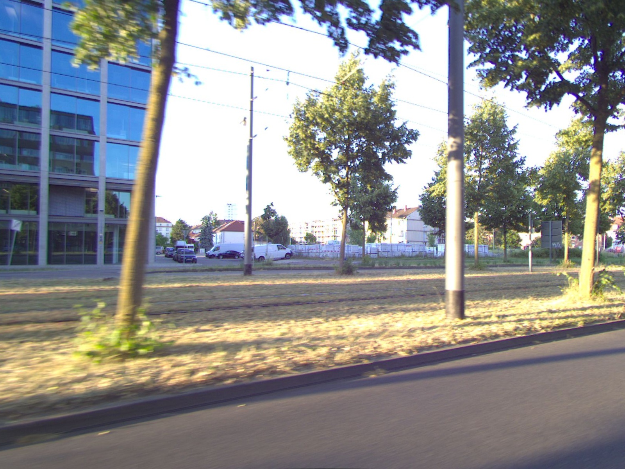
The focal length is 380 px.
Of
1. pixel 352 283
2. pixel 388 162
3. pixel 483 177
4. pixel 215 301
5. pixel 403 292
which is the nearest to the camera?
pixel 215 301

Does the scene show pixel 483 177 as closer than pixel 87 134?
Yes

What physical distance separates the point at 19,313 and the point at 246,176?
10196mm

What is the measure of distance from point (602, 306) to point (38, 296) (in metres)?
13.2

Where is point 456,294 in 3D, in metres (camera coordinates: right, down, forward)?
(2.53, 1.01, 6.65)

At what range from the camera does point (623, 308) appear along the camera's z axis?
802 cm

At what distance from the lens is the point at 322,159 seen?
61.2ft

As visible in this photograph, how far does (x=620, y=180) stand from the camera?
31.5 m

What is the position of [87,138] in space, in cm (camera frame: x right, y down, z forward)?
(-1962, -806, 3462)

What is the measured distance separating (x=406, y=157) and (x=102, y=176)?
2785 centimetres

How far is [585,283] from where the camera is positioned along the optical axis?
29.4 ft

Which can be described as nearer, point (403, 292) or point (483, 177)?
point (403, 292)

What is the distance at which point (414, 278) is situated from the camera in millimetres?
16065

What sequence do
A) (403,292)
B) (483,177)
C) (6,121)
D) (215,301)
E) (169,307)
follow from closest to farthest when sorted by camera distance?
(169,307) < (215,301) < (403,292) < (483,177) < (6,121)

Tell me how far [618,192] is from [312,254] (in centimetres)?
3100

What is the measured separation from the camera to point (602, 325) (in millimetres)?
6862

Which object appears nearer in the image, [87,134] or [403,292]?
[403,292]

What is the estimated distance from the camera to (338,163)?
17.6m

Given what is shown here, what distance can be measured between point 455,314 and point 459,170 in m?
2.43

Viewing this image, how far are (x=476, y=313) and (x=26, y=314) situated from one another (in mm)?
8472

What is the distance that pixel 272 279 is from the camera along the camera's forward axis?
15129mm

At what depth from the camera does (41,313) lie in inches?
293

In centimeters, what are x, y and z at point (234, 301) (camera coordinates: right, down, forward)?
(-179, 151, 901)
